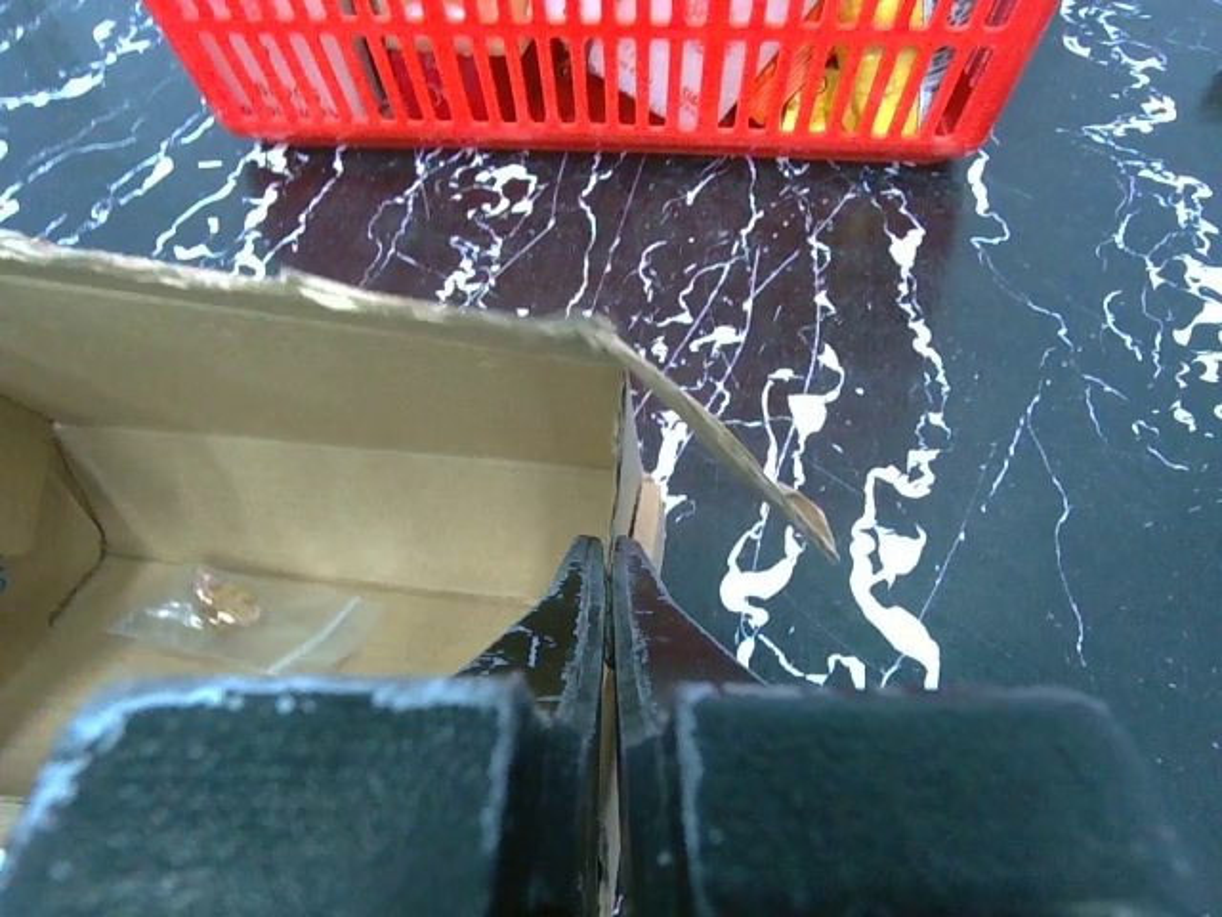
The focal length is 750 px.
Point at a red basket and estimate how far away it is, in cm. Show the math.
Position in the image: (884, 77)
Edge pixels: (195, 80), (1016, 80)
Size in the image = 1016 − 195 = 821 px
True size ≈ 37.3 cm
Distance = focal length × true size ÷ size in the image = 750 × 37.3 ÷ 821 = 34.1 cm
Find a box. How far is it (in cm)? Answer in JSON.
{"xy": [308, 428], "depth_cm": 18.2}
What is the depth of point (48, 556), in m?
0.211
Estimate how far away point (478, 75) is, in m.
0.348
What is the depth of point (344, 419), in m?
0.174
